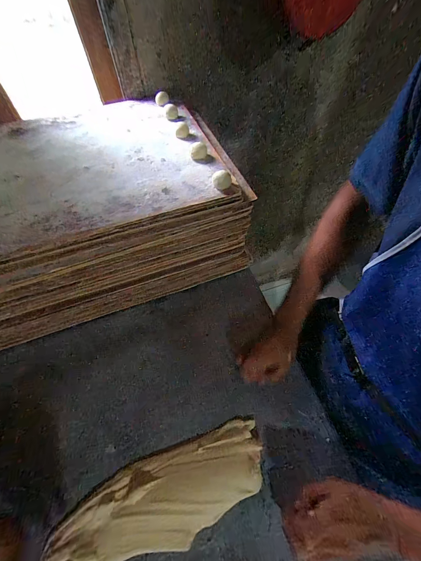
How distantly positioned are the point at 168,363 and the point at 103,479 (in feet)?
0.617

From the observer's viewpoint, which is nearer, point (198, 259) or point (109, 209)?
point (109, 209)

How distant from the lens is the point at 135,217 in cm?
38.7

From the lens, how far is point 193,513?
35.6 cm

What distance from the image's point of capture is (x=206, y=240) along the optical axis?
1.582 ft

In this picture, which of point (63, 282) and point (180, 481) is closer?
point (180, 481)

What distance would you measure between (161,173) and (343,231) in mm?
342

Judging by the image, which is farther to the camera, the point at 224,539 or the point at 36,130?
the point at 36,130

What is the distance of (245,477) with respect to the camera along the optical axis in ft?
1.235

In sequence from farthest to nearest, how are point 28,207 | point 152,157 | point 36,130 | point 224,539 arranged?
1. point 36,130
2. point 152,157
3. point 28,207
4. point 224,539

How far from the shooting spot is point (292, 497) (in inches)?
14.14

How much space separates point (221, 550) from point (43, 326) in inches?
18.10

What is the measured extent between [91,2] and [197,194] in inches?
13.40

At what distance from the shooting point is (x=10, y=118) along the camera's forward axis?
651 mm

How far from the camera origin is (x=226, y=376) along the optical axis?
1.525 ft

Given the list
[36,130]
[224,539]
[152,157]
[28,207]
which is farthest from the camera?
[36,130]

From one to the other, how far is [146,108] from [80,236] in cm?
42.8

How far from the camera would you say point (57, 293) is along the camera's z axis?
0.453 metres

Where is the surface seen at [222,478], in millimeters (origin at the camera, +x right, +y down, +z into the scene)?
(17, 283, 374)

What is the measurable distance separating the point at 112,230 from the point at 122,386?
27.9 cm

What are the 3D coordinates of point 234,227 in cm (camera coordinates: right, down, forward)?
(4.6, -10.4, 48.2)

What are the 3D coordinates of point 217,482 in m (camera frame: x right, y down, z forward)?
(0.009, 0.287, 0.372)

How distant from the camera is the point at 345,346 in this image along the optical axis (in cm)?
43.0
